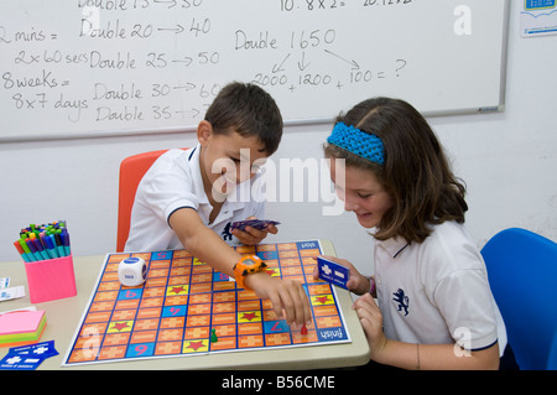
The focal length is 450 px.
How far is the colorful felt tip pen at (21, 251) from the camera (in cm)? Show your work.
Edges: (15, 241), (28, 262)
True span parallel to the image plane: about 5.3 cm
Apparent span = sqrt((28 - 15)^2 + (262 - 241)^2) = 25 px
Depth = focal length * true span / apparent span = 450 * 5.3 / 25 = 95.4 cm
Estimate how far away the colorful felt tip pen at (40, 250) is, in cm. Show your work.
Edges: (35, 237), (46, 260)
True span parallel to the image plane: about 5.2 cm
Apparent span = sqrt((46 - 35)^2 + (260 - 237)^2) = 25 px
Depth = focal length * true span / apparent span = 450 * 5.2 / 25 = 93.6 cm
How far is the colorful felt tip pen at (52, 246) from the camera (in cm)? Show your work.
Edges: (48, 235), (55, 258)
True span parallel to the image plane: about 5.1 cm
Apparent span = sqrt((55 - 48)^2 + (258 - 235)^2) = 24 px
Depth = focal length * true span / apparent span = 450 * 5.1 / 24 = 95.6 cm
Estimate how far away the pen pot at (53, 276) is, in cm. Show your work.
Edges: (27, 283), (75, 276)
True span parallel to the image plane: about 10.6 cm
Apparent span = sqrt((75 - 27)^2 + (283 - 276)^2) = 49 px
Depth = focal length * true span / apparent span = 450 * 10.6 / 49 = 97.3 cm
